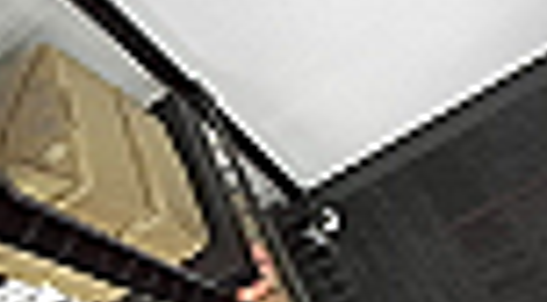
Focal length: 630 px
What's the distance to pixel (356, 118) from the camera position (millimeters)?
1024 millimeters
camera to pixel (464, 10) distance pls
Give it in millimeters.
916 millimeters
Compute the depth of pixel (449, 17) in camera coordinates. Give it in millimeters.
913 millimeters
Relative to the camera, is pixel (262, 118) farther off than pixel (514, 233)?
No
